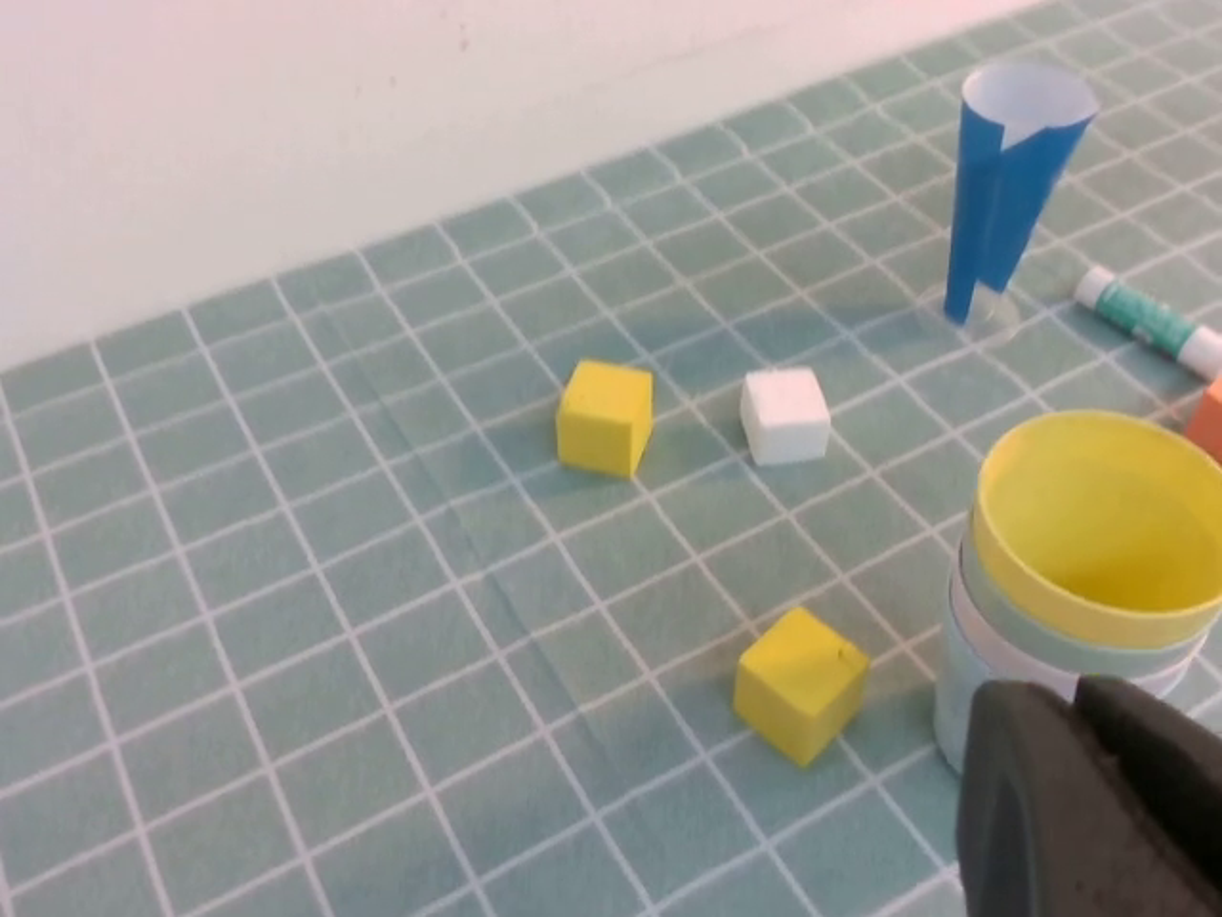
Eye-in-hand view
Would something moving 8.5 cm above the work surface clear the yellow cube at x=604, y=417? yep
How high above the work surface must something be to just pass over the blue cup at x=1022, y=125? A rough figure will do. about 12 cm
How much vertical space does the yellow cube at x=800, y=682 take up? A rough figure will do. about 4 cm
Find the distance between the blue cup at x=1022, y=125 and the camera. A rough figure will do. about 53 cm
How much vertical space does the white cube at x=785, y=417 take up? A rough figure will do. about 3 cm
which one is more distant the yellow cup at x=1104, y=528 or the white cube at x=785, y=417 the white cube
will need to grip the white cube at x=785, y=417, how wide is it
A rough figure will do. about 4 cm
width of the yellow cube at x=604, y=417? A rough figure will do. about 4 cm
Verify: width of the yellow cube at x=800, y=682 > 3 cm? yep
